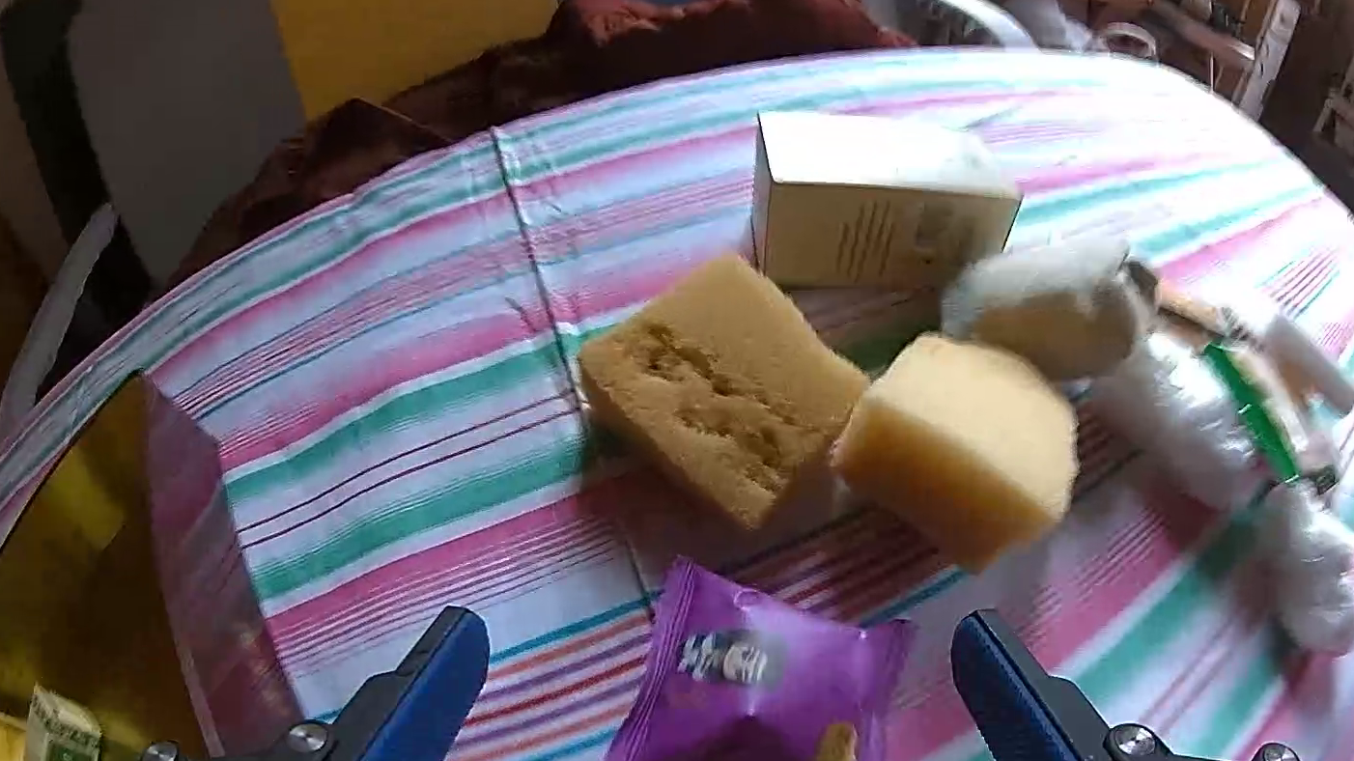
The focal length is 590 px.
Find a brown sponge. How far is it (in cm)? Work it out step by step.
Position in the image: (722, 400)
Edges: (635, 313), (828, 469)
Apparent span = √((828 - 635)² + (469 - 313)²) = 248 px
True span ≈ 7.0 cm
Depth = focal length · true span / apparent span = 590 · 7.0 / 248 = 16.7 cm
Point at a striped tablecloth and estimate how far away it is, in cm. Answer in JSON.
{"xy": [384, 385], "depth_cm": 20.1}
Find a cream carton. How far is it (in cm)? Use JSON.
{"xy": [877, 216], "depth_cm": 19.6}
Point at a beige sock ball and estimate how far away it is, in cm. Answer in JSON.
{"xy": [1046, 313], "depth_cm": 16.2}
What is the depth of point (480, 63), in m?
0.596
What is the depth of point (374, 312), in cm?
22.3
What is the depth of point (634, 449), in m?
0.182
